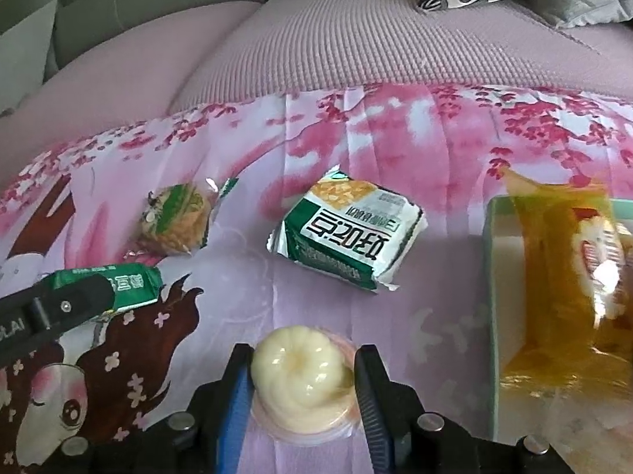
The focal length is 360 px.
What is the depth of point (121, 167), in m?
0.313
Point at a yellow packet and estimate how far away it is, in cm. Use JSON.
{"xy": [557, 291], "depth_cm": 11.2}
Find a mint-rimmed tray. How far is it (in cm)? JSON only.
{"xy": [490, 256], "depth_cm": 14.8}
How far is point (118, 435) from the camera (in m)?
0.170
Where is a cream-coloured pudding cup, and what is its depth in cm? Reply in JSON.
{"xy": [300, 376], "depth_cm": 10.6}
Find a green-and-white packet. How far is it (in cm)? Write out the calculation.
Pixel: (346, 232)
Opposite edges: (292, 206), (407, 251)
Apparent size = √((407 - 292)² + (251 - 206)²) = 123 px
Physical size ≈ 6.5 cm
Depth = focal length · physical size / apparent size = 360 · 6.5 / 123 = 19.0 cm
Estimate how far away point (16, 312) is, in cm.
7.9
